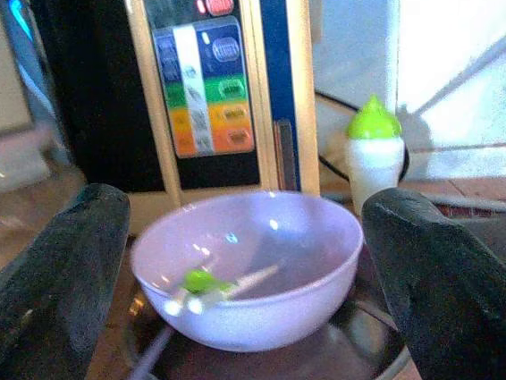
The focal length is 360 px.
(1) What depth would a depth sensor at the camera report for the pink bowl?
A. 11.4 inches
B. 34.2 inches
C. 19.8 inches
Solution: A
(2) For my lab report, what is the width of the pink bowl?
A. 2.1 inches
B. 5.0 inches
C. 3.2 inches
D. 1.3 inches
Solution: B
